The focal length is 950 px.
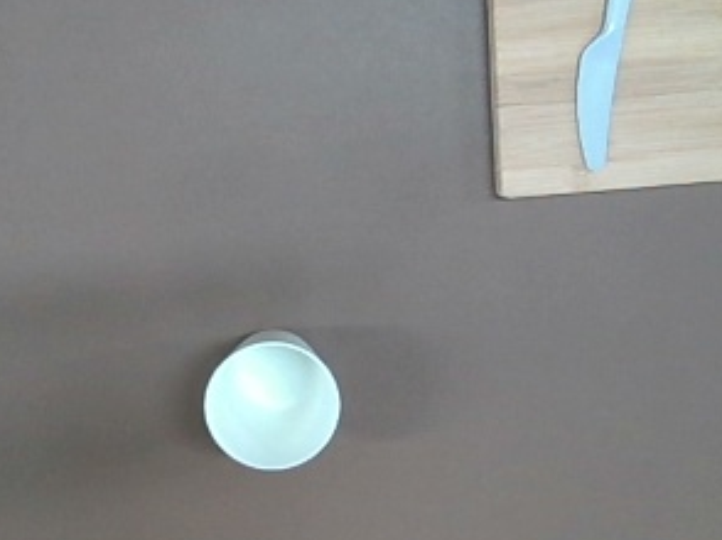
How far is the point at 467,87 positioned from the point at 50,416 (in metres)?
0.339

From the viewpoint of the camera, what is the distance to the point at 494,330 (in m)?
0.621

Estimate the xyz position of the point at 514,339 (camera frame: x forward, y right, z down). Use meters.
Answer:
(0.623, 0.098, 0.046)

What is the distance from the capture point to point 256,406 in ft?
1.859

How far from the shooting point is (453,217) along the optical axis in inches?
23.97

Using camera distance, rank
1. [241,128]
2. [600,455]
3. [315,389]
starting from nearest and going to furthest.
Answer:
[315,389] < [241,128] < [600,455]

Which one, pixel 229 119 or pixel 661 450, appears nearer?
pixel 229 119

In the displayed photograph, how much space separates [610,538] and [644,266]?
7.29 inches

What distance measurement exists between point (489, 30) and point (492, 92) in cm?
3.6

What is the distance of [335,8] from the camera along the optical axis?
586 millimetres

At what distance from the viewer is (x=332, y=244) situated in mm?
606

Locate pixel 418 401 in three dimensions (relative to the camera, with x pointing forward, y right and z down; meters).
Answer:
(0.624, 0.037, 0.086)

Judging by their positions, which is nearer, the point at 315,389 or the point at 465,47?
the point at 315,389

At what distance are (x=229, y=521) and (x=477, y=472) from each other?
16.9 centimetres

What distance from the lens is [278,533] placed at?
0.630m

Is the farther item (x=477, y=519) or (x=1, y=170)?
(x=477, y=519)

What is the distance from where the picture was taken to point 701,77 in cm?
59.6

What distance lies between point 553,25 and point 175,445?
1.153 ft

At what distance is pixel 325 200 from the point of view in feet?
1.974

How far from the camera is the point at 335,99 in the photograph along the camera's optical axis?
59.3 cm

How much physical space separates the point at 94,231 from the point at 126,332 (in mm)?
68

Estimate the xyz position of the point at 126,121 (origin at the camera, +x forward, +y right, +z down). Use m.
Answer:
(0.585, -0.145, -0.092)

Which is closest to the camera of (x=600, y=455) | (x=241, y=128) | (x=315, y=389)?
(x=315, y=389)
